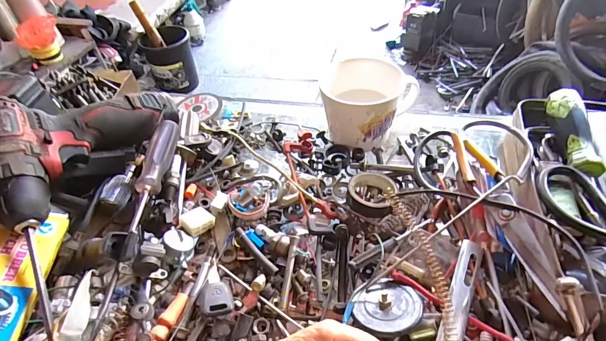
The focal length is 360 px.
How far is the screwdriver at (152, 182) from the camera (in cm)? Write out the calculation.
Edges: (171, 120), (133, 231)
Real size parallel to the image plane ≈ 12.6 cm
Apparent size = sqrt((171 - 133)^2 + (231 - 120)^2) = 117 px
Depth = focal length * real size / apparent size = 360 * 12.6 / 117 = 38.8 cm
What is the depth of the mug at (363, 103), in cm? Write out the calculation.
Edges: (319, 90), (419, 90)
Real size parallel to the image plane ≈ 12.5 cm
Apparent size = 419 - 319 = 100 px
Depth = focal length * real size / apparent size = 360 * 12.5 / 100 = 45.0 cm
